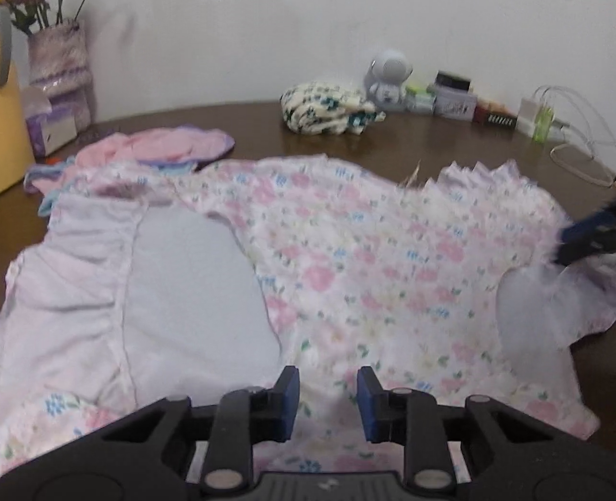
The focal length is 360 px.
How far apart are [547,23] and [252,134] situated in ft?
2.776

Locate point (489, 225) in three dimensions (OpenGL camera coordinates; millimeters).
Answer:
(169, 27, -303)

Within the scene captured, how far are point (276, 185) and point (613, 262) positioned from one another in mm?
337

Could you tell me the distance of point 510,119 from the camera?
70.4 cm

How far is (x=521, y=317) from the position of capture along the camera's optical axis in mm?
216

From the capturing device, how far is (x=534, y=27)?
25.62 inches

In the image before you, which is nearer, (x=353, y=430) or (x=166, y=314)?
(x=353, y=430)

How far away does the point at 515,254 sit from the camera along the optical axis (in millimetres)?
271

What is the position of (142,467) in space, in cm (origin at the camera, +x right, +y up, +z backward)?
(-3.4, -4.1, -5.5)

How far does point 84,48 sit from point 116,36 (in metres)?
0.077

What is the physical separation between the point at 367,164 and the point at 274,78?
0.405 m

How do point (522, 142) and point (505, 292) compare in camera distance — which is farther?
point (522, 142)

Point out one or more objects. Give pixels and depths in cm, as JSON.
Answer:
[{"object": "floral garment", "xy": [330, 270], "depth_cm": 24.8}, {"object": "brown table", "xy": [473, 150], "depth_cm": 52.6}]

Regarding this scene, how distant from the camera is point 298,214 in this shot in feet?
1.018

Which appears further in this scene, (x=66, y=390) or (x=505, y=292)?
(x=505, y=292)

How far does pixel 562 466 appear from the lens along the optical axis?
47 mm

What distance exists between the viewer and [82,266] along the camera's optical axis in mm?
225

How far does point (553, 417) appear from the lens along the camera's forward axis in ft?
0.458
